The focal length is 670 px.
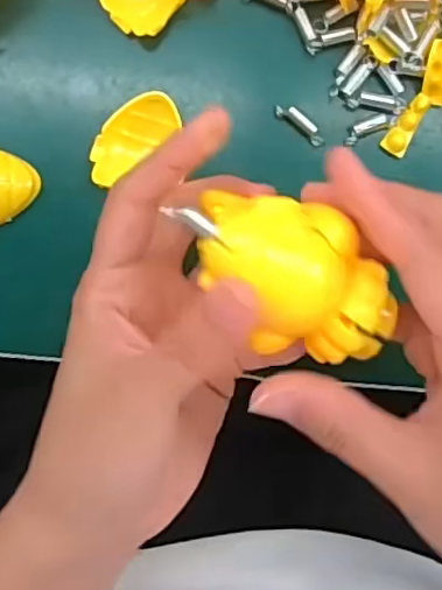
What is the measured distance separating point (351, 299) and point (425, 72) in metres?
0.126

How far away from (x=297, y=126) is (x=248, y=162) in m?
0.028

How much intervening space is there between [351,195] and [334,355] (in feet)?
0.175

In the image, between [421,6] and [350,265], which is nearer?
[350,265]

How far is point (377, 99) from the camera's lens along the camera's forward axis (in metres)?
0.283

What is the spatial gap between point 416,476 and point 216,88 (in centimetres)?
17.7

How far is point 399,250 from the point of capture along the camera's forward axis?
19.9 centimetres

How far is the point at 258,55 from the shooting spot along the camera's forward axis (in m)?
0.287

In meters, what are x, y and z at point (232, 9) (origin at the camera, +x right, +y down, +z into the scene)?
(0.005, -0.130, 0.286)

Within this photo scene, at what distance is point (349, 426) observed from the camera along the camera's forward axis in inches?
8.21

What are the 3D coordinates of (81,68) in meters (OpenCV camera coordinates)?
(-0.063, -0.101, 0.290)

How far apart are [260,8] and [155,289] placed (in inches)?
5.48

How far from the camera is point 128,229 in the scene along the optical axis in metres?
0.229

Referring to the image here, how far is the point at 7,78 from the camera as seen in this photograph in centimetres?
29.2

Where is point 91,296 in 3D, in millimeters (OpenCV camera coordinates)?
(-43, -1, 234)

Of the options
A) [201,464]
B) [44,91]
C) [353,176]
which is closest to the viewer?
[353,176]

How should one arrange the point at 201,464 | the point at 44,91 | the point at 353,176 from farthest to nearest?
1. the point at 44,91
2. the point at 201,464
3. the point at 353,176

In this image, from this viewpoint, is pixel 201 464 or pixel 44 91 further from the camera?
pixel 44 91

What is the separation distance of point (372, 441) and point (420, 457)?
0.015 metres

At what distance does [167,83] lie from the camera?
11.43 inches

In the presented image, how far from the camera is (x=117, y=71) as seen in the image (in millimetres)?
291

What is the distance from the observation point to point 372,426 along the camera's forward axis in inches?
8.19

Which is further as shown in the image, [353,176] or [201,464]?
[201,464]
